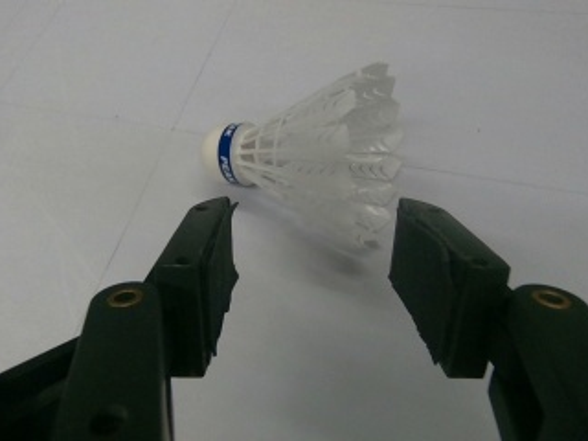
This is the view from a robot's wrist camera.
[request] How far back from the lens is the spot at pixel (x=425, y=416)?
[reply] 0.131 m.
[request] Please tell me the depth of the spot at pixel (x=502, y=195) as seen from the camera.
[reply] 0.161 m.
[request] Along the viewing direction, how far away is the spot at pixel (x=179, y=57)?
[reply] 0.220 m.
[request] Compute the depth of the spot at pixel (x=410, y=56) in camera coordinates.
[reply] 0.199 m.
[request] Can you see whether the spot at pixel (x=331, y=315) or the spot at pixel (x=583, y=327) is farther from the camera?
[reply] The spot at pixel (x=331, y=315).
